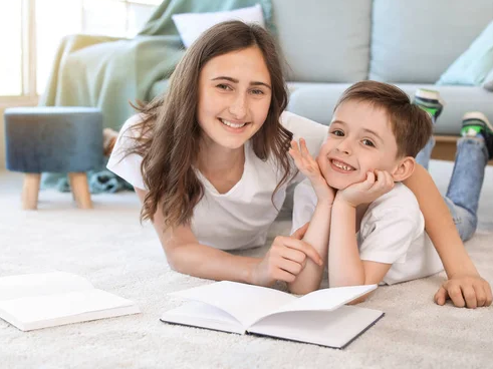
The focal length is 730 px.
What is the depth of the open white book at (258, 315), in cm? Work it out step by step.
Opposite edges: (164, 313), (381, 317)
Physical span ~ 36.2 cm
Span in pixels = sqrt((381 - 164)**2 + (317 - 313)**2) = 217 px
Distance from the camera = focal length * physical span / span in pixels = 730 * 36.2 / 217 = 121.8 cm
